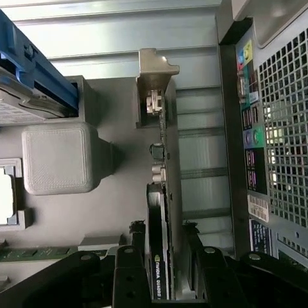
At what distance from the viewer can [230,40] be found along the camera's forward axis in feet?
0.73

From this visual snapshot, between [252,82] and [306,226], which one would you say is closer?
[306,226]

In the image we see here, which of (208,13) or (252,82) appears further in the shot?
(208,13)

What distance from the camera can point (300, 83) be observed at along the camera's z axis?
0.15 metres

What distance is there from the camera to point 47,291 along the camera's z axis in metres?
0.08

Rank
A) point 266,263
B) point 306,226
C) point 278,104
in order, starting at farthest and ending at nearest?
point 278,104, point 306,226, point 266,263

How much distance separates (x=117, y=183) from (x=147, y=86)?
115 mm

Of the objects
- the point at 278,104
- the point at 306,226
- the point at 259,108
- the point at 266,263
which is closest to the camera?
the point at 266,263

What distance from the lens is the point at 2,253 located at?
221 mm

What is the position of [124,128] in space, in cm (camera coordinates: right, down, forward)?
(-2.8, -2.4, 23.9)

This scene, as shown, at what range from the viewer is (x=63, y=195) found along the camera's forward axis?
237 mm

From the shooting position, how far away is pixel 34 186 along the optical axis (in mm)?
99

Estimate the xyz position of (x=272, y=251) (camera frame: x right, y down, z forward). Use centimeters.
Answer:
(10.7, 8.8, 22.6)

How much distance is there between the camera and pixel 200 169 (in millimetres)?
248

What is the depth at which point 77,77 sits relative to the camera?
0.652 feet

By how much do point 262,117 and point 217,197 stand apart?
9.1 cm

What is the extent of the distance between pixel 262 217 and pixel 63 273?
0.17 m

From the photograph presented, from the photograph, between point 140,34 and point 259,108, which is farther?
point 140,34

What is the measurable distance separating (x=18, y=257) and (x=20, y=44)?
0.18 metres

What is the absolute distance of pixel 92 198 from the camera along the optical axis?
0.24 m

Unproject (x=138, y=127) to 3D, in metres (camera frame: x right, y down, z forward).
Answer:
(-0.014, -0.024, 0.232)

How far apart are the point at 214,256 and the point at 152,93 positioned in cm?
10.5

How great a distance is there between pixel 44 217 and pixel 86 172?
6.52 inches
